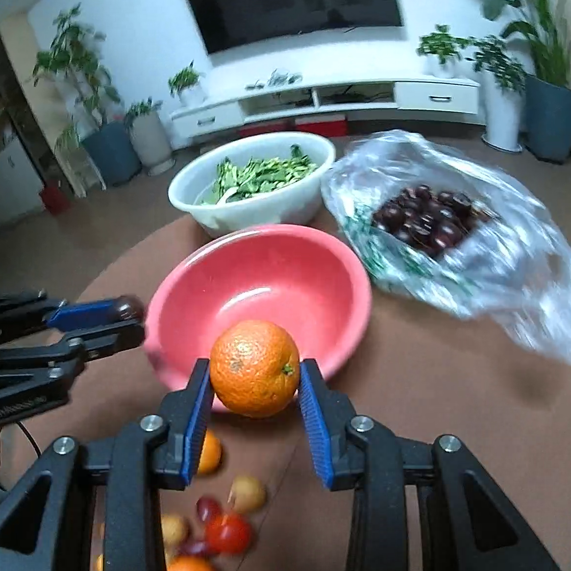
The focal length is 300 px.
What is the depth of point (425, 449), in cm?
6.6
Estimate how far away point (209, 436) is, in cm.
20.5
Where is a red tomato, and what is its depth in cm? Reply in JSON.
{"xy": [228, 531], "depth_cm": 14.7}
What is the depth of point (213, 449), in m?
0.196
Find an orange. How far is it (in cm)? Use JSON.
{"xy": [255, 359], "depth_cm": 10.6}
